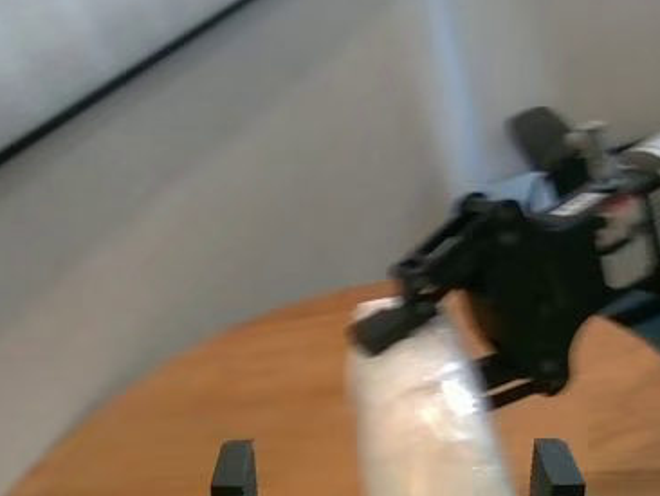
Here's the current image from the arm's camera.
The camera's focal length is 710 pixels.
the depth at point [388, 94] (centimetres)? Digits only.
113.3
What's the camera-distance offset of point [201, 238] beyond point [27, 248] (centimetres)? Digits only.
16.6
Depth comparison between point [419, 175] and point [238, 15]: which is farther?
point [419, 175]
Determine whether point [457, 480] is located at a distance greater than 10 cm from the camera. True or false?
true
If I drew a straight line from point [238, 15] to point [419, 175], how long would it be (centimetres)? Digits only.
46.8
